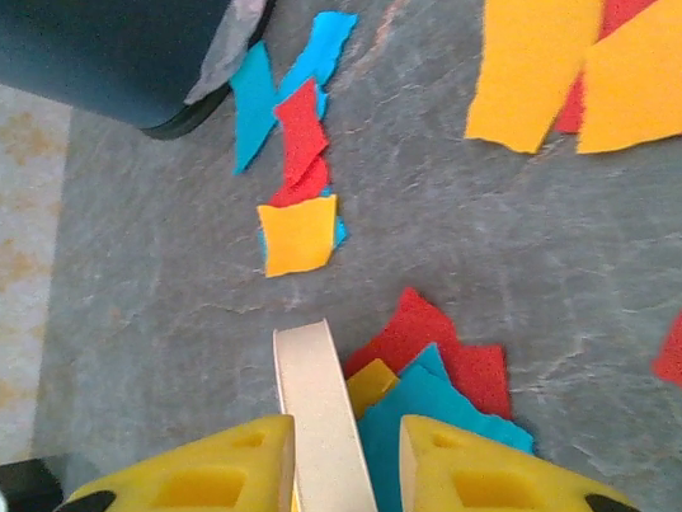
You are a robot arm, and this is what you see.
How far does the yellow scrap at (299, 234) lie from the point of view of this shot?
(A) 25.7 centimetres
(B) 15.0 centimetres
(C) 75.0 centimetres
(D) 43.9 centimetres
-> (A) 25.7 centimetres
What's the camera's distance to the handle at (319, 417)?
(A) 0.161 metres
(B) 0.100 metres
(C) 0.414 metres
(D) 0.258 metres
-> (A) 0.161 metres
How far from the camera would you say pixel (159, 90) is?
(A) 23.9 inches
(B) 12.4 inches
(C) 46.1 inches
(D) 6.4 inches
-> (B) 12.4 inches
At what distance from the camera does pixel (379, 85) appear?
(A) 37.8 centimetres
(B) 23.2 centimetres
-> (B) 23.2 centimetres
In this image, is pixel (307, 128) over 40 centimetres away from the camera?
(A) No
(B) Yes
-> (A) No
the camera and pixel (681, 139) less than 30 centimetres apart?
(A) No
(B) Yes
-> (B) Yes
